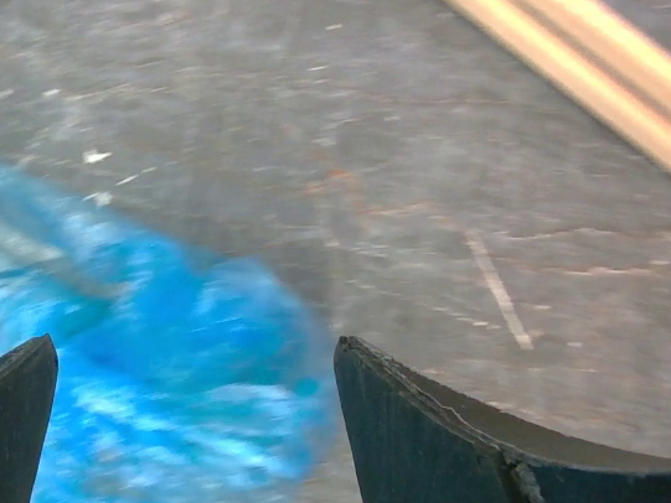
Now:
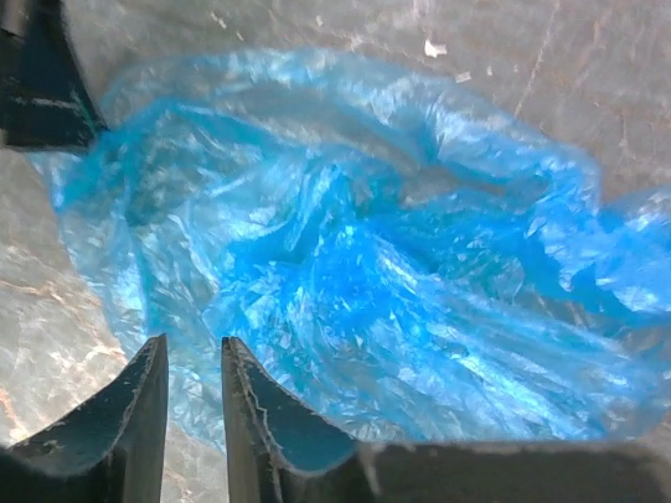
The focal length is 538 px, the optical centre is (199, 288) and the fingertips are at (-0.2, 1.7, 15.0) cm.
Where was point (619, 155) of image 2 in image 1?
[271, 226]
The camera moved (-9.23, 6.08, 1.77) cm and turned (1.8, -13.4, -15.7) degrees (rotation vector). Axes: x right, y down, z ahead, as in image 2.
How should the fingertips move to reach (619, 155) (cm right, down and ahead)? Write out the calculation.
In image 1: (271, 226)
Lens distortion: small
Without the rotation = (271, 226) rotated by (-1.8, 13.4, 15.7) degrees = (417, 281)
Disparity in x = 417 − 619 = -202 px
Pixels from centre = 417 − 199 = 218 px
Depth = (focal length × move right − pixels from centre × move ahead) ÷ disparity = (538 × (-9.23) − 218 × 1.77) ÷ (-202) = (-4965.74 − 385.86) ÷ (-202) = -5351.6 ÷ (-202) = 26.5 cm
Right of the camera ≈ 21.0 cm
Down from the camera ≈ -6.6 cm
From the fingertips = (right, down, depth) − fingertips = (21.0, -6.6, 26.5) − (-0.2, 1.7, 15.0) = (21.2, -8.3, 11.5) cm
Between the fingers? no
